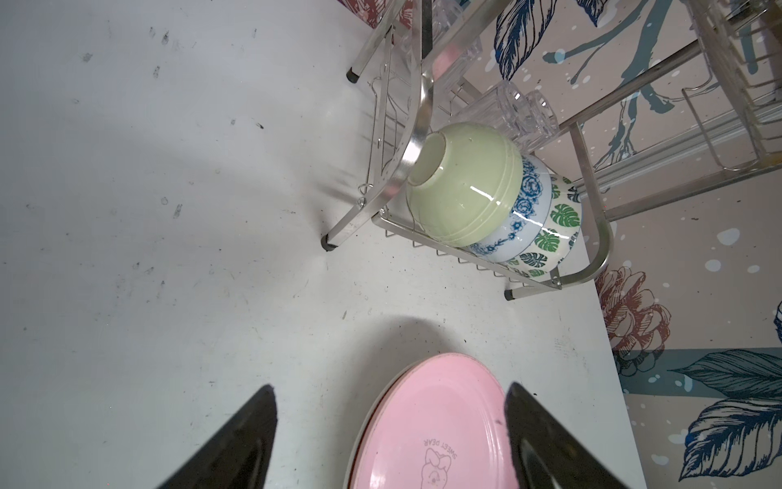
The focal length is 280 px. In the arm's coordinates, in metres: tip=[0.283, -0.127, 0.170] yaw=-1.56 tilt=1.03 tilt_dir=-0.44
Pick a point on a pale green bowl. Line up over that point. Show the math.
Pale green bowl: pixel (465, 177)
Spot straight below the gripper: (263, 382)
Gap right in the image ≈ 0.101 m
Gap up in the image ≈ 0.142 m
Image right, in the arm's axes = (cos(yaw), sin(yaw)) = (cos(-1.56), sin(-1.56)) = (0.011, -1.000)
Image up, in the arm's axes = (-sin(yaw), cos(yaw)) = (1.000, 0.011)
Move = gap right * image right + gap up * image up = 0.101 * (0.011, -1.000) + 0.142 * (1.000, 0.011) = (0.143, -0.099) m
Goal = tip + move = (0.283, -0.127) + (0.143, -0.099) = (0.426, -0.226) m
Length of the move = sqrt(0.143^2 + (-0.099)^2) = 0.174 m
Lined up before moving (within 0.02 m)? 0.174 >= 0.02, so no
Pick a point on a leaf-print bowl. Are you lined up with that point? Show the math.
Leaf-print bowl: pixel (547, 252)
Spot straight below the gripper: (263, 382)
Gap right in the image ≈ 0.235 m
Gap up in the image ≈ 0.112 m
Image right, in the arm's axes = (cos(yaw), sin(yaw)) = (cos(-1.56), sin(-1.56)) = (0.011, -1.000)
Image up, in the arm's axes = (-sin(yaw), cos(yaw)) = (1.000, 0.011)
Move = gap right * image right + gap up * image up = 0.235 * (0.011, -1.000) + 0.112 * (1.000, 0.011) = (0.115, -0.234) m
Goal = tip + move = (0.283, -0.127) + (0.115, -0.234) = (0.398, -0.361) m
Length of the move = sqrt(0.115^2 + (-0.234)^2) = 0.261 m
Lined up (within 0.02 m)? 0.261 >= 0.02, so no
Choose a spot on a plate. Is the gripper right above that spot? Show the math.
Plate: pixel (433, 442)
Spot straight below the gripper: (263, 382)
Gap right in the image ≈ 0.151 m
Gap up in the image ≈ -0.051 m
Image right, in the arm's axes = (cos(yaw), sin(yaw)) = (cos(-1.56), sin(-1.56)) = (0.011, -1.000)
Image up, in the arm's axes = (-sin(yaw), cos(yaw)) = (1.000, 0.011)
Move = gap right * image right + gap up * image up = 0.151 * (0.011, -1.000) + (-0.051) * (1.000, 0.011) = (-0.049, -0.152) m
Goal = tip + move = (0.283, -0.127) + (-0.049, -0.152) = (0.234, -0.279) m
Length of the move = sqrt((-0.049)^2 + (-0.152)^2) = 0.160 m
Lined up (within 0.02 m)? 0.160 >= 0.02, so no
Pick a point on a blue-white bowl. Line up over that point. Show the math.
Blue-white bowl: pixel (509, 240)
Spot straight below the gripper: (263, 382)
Gap right in the image ≈ 0.176 m
Gap up in the image ≈ 0.113 m
Image right, in the arm's axes = (cos(yaw), sin(yaw)) = (cos(-1.56), sin(-1.56)) = (0.011, -1.000)
Image up, in the arm's axes = (-sin(yaw), cos(yaw)) = (1.000, 0.011)
Move = gap right * image right + gap up * image up = 0.176 * (0.011, -1.000) + 0.113 * (1.000, 0.011) = (0.115, -0.175) m
Goal = tip + move = (0.283, -0.127) + (0.115, -0.175) = (0.398, -0.302) m
Length of the move = sqrt(0.115^2 + (-0.175)^2) = 0.209 m
Lined up before moving (within 0.02 m)? 0.209 >= 0.02, so no
